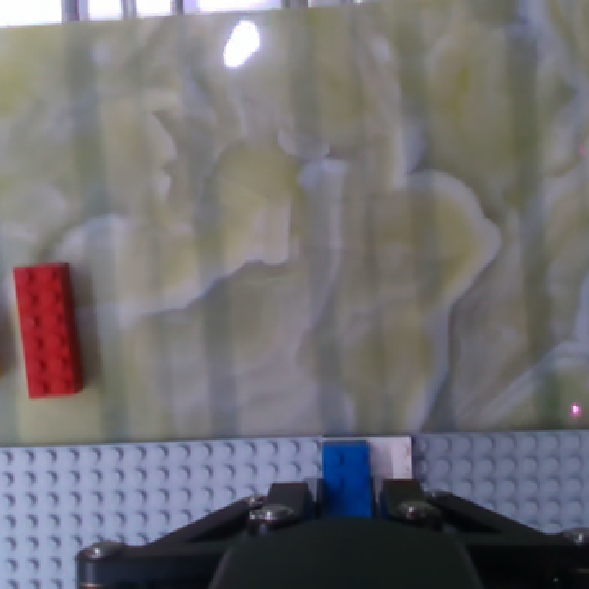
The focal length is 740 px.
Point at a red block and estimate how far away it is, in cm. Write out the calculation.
Location: (53, 373)
Edge pixels: (40, 266), (57, 394)
Apparent size = sqrt((57 - 40)**2 + (394 - 266)**2) = 129 px
Physical size ~ 4.5 cm
Depth = focal length * physical size / apparent size = 740 * 4.5 / 129 = 25.8 cm
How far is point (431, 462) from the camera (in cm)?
27.2
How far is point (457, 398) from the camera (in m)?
0.274
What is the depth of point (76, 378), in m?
0.264
